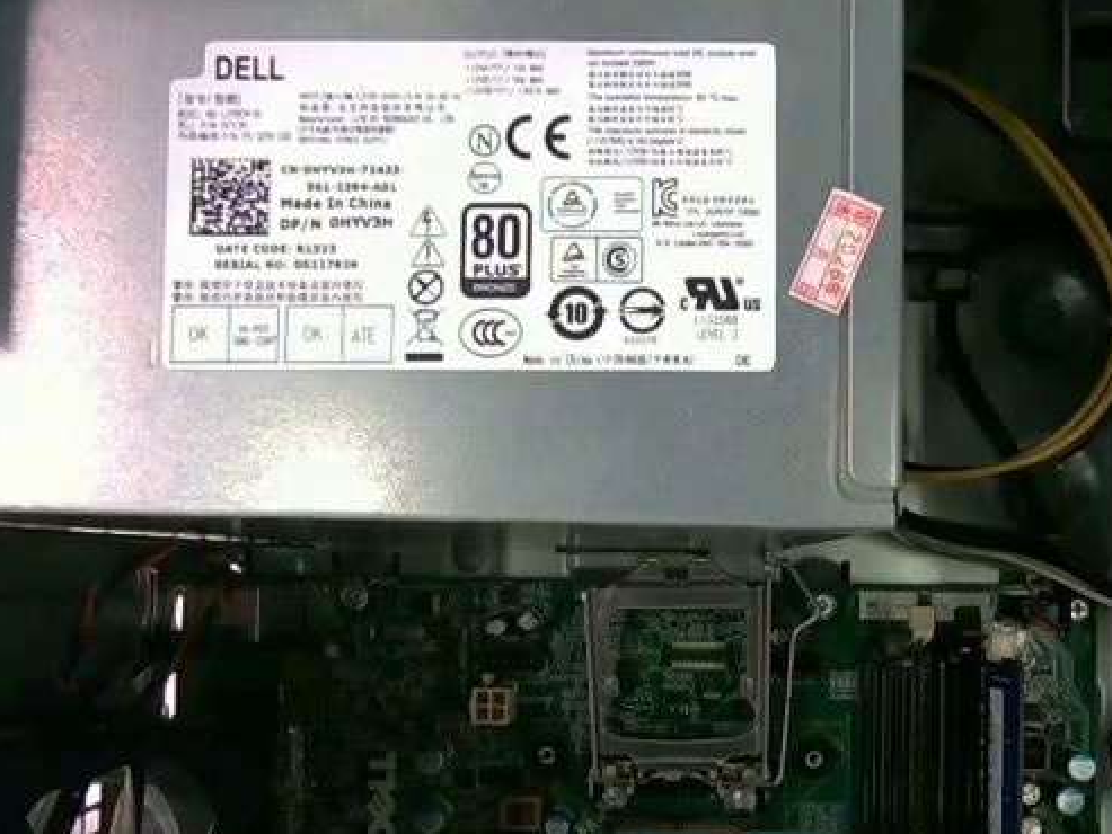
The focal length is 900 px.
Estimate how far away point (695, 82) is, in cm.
11.3
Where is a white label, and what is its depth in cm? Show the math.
Position in the image: (391, 206)
Edge pixels: (168, 206), (774, 206)
Span in pixels = 774 - 168 = 606 px
Physical span ≈ 7.7 cm
Distance = focal length × physical span / span in pixels = 900 × 7.7 / 606 = 11.4 cm
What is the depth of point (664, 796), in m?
0.251
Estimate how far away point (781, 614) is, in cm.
25.3
